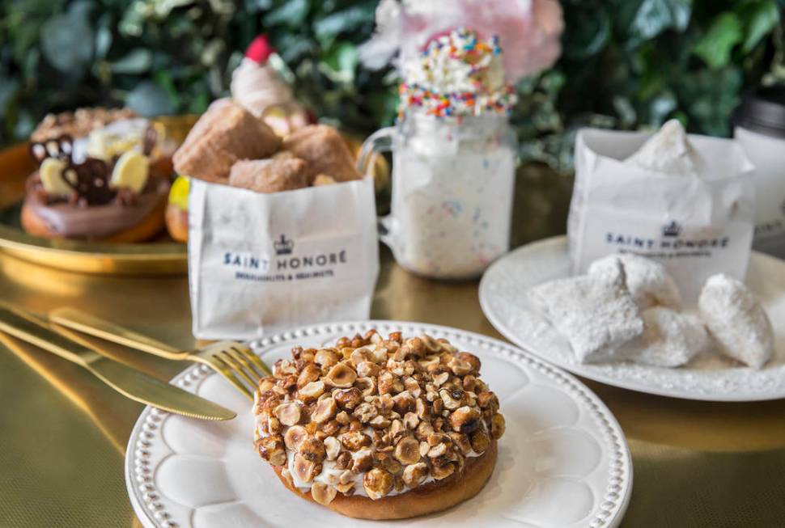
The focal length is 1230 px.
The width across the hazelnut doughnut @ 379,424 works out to 0.11m.
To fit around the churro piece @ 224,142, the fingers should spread 0.04m.
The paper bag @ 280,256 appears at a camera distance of 0.68m.
